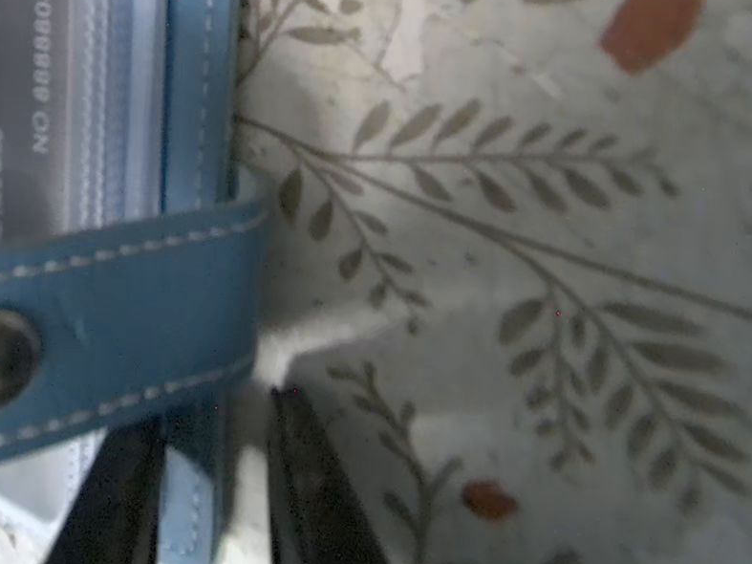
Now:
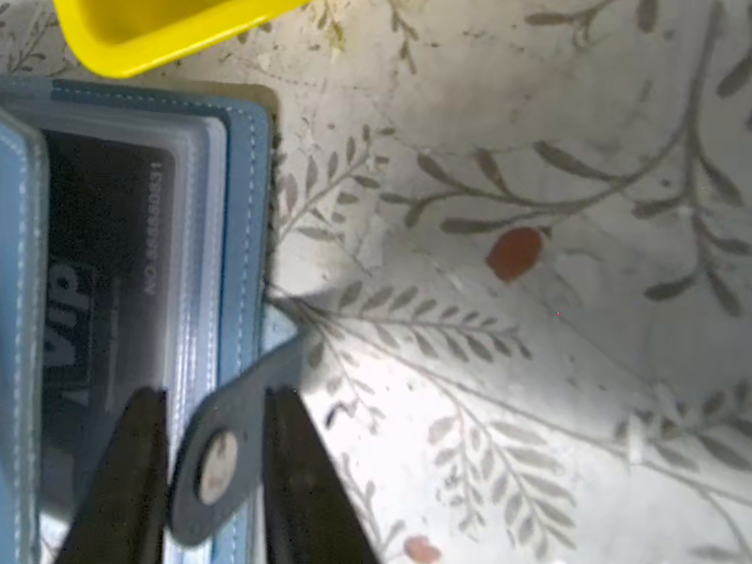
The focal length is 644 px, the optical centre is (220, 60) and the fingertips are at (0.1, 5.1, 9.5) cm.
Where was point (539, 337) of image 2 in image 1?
[694, 161]
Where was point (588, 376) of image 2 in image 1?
out of view
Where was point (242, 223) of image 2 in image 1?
[197, 38]
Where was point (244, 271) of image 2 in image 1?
[201, 108]
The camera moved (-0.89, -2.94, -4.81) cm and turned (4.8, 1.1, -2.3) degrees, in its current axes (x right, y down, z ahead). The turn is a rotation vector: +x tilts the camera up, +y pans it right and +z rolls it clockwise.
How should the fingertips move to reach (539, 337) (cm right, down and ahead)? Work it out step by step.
In image 1: (694, 161)
Lens distortion: small
Corrected for the turn = (694, 161) rotated by (-4.8, -1.1, 2.3) degrees = (678, 234)
Disparity in x = 678 − 539 = 139 px
Pixels from centre = 678 − 220 = 458 px
Depth = (focal length × move right − pixels from centre × move ahead) ÷ disparity = (644 × (-0.89) − 458 × (-4.81)) ÷ 139 = (-573.16 − (-2202.98)) ÷ 139 = 1629.82 ÷ 139 = 11.7 cm
Right of the camera ≈ 5.8 cm
Down from the camera ≈ 4.7 cm
Offset = (right, down, depth) − fingertips = (5.8, 4.7, 11.7) − (0.1, 5.1, 9.5) = (5.7, -0.4, 2.2) cm
Is that point where the fingertips would close? no
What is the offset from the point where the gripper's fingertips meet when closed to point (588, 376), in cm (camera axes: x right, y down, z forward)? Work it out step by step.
In image 1: out of view, so can't triangulate
Depth by eye ≈ 11.5 cm
Right of the camera ≈ 6.6 cm
Down from the camera ≈ 5.3 cm
Offset = (right, down, depth) − fingertips = (6.6, 5.3, 11.5) − (0.1, 5.1, 9.5) = (6.5, 0.2, 2.0) cm
Is that point where the fingertips would close? no
